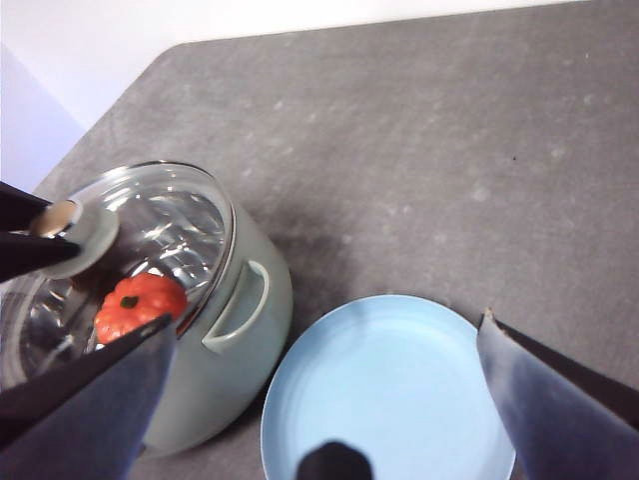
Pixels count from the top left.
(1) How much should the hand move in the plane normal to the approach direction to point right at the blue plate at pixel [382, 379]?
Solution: The in-plane displacement from the gripper axis to the blue plate at pixel [382, 379] amounts to 1.9 inches to the right and 7.1 inches down.
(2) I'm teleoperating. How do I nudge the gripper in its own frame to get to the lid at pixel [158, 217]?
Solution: The hand-frame displacement from the fingertips to the lid at pixel [158, 217] is 6.9 inches to the left, 3.0 inches down and 12.9 inches forward.
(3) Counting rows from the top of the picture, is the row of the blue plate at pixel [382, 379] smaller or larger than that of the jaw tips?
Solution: The row number is larger for the blue plate at pixel [382, 379].
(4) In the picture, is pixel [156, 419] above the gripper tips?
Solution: No.
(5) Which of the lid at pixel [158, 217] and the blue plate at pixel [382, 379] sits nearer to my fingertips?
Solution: For the lid at pixel [158, 217] versus the blue plate at pixel [382, 379], the item nearer the tool tip is the blue plate.
